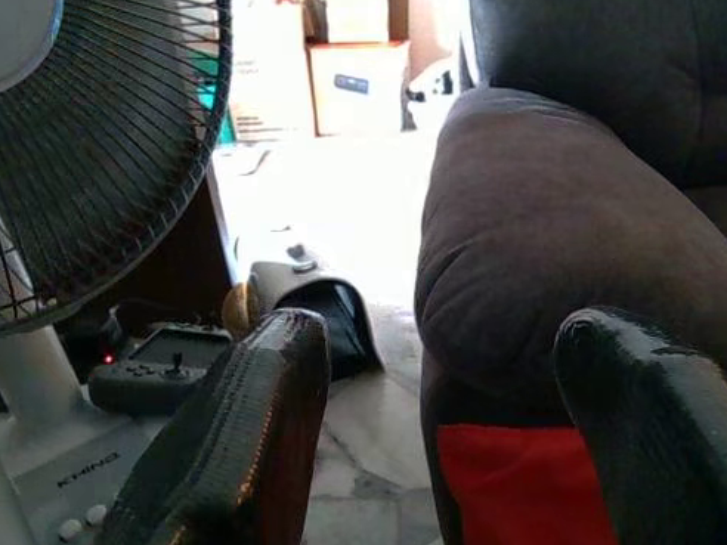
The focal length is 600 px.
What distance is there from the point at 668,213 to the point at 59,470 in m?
0.50

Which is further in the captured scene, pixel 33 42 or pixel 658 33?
pixel 658 33

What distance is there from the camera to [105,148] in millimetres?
342

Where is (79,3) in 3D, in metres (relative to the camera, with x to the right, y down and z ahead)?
(-0.139, -0.132, 0.306)

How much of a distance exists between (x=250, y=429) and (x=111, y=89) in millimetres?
315

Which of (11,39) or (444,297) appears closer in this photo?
(11,39)

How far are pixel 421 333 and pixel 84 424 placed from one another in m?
0.31

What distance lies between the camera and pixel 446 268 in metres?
0.40

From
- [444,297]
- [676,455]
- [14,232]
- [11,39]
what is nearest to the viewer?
[676,455]

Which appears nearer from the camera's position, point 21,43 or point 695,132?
point 21,43

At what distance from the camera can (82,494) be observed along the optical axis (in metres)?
0.45

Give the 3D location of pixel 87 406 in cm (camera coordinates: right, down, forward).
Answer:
(-23.7, 11.6, 52.9)

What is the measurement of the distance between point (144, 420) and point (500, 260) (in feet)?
1.10

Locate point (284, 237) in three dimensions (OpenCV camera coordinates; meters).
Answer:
(-0.153, -0.070, 1.195)

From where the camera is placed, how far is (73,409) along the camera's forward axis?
0.52 metres

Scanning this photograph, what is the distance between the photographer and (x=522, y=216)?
1.332 feet

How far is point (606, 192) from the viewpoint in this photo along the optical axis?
43.4 cm

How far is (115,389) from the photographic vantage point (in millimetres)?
514

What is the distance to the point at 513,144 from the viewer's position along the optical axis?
0.55 metres

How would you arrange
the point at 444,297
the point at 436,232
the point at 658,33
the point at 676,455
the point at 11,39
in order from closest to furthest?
1. the point at 676,455
2. the point at 11,39
3. the point at 444,297
4. the point at 436,232
5. the point at 658,33

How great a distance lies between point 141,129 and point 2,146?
0.263ft

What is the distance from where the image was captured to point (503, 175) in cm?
47.4

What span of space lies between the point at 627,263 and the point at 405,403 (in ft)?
2.48
